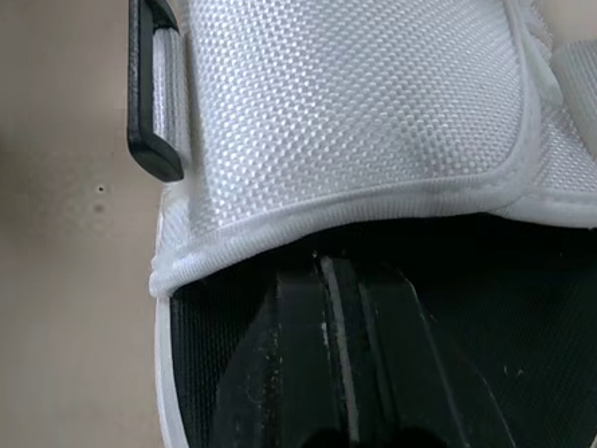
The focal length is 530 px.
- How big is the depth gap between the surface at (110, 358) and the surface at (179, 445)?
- Depth difference is 0.030m.
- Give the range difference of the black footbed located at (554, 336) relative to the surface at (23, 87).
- Something like -0.054m.
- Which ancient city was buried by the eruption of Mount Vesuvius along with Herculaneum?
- Pompeii
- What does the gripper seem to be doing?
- It seems to be reaching in to grasp or move the item in front of it.
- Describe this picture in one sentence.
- A close-up shows a dark gripper at the opening of what looks like a white woven sandal with a black inside, resting on a beige surface.
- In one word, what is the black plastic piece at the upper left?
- Buckle
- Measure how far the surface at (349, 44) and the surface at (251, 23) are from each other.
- Roughly 0.018m in a straight line.
